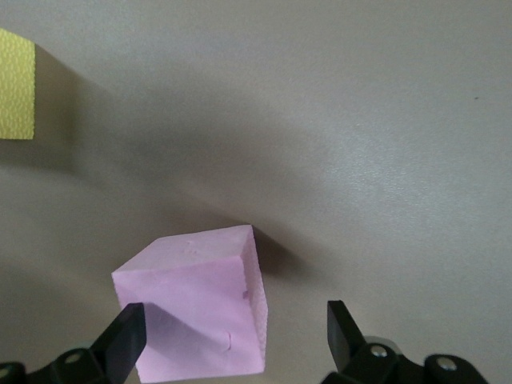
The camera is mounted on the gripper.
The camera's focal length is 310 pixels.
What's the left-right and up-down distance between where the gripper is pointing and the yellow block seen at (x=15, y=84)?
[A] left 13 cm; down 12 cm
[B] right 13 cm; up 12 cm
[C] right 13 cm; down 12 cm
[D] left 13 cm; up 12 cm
[D] left 13 cm; up 12 cm
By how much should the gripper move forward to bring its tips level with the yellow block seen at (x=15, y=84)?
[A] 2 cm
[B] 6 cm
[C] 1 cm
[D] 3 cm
[D] 3 cm
